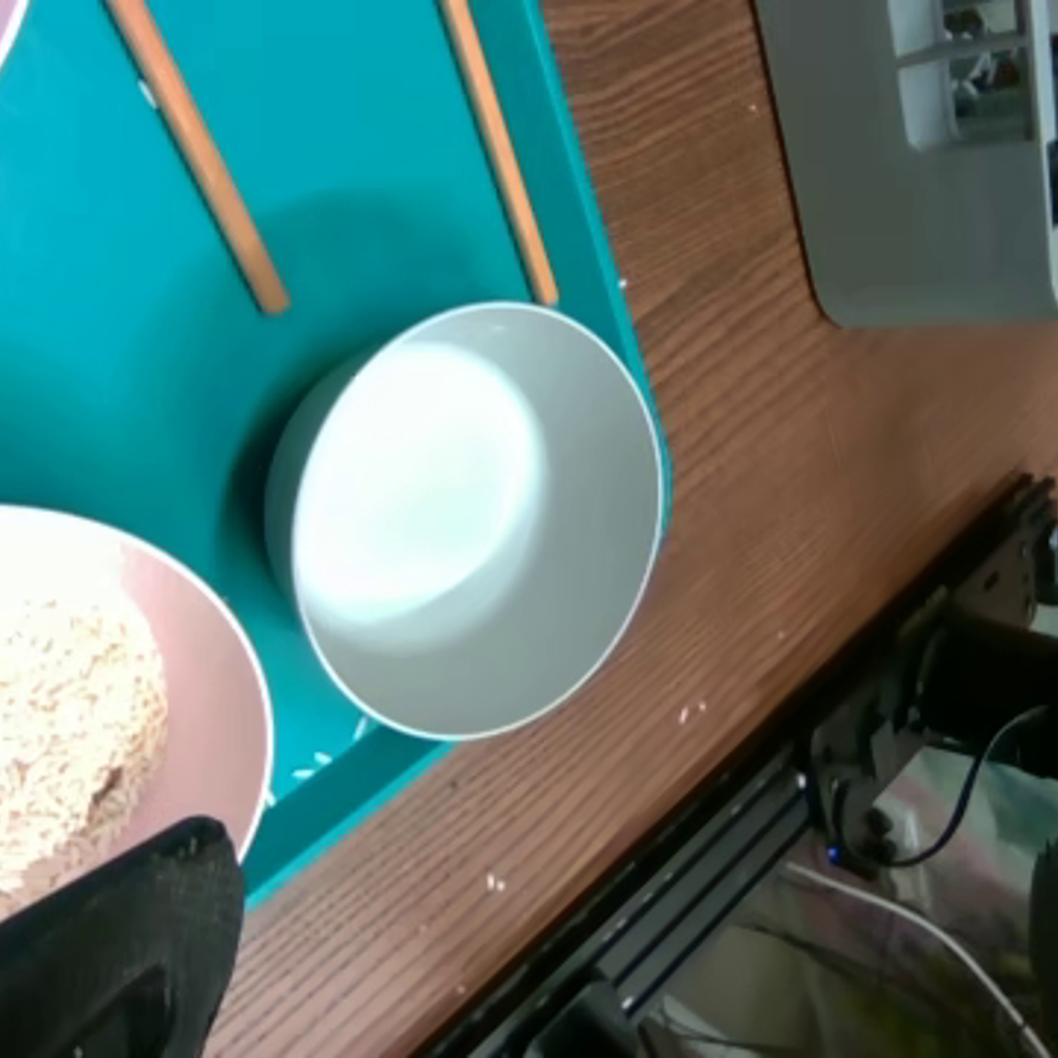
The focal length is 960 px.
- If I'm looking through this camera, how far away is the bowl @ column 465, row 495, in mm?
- approximately 304 mm
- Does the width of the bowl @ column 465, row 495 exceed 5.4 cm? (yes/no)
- yes
